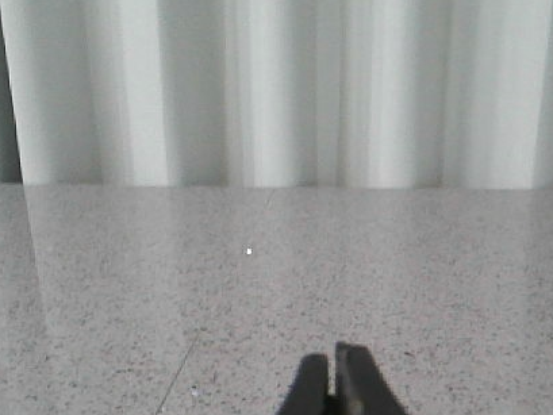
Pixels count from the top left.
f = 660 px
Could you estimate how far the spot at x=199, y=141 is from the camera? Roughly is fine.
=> 29 inches.
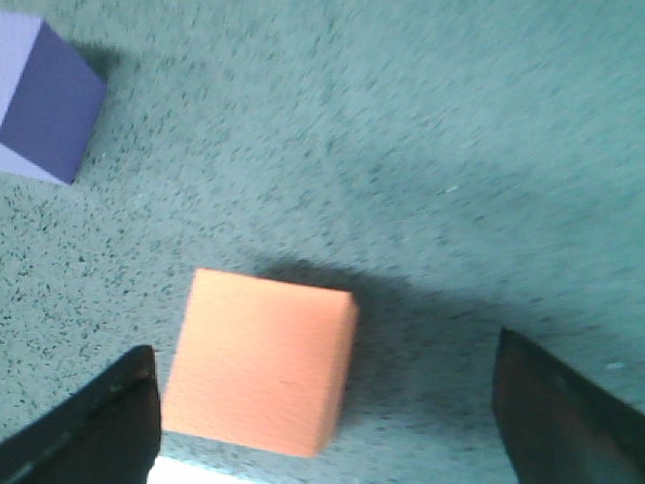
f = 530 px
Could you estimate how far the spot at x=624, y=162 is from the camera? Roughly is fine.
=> 10 inches.
